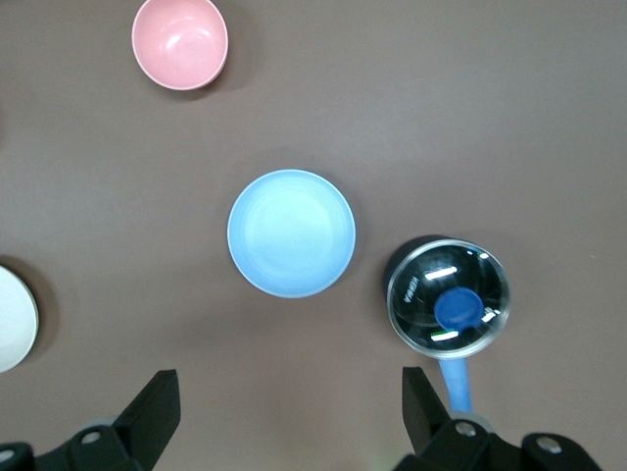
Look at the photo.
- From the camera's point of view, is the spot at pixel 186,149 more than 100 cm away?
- no
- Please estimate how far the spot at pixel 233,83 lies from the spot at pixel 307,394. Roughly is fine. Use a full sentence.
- Between the spot at pixel 233,83 and the spot at pixel 307,394, the distance is 52 cm.
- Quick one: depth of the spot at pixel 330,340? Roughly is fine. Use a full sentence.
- The spot at pixel 330,340 is at a depth of 63 cm.
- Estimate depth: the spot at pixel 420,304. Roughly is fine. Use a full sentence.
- The camera sees the spot at pixel 420,304 at a depth of 54 cm.
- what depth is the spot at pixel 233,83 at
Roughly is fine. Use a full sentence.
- Relative to the camera, the spot at pixel 233,83 sits at a depth of 59 cm.
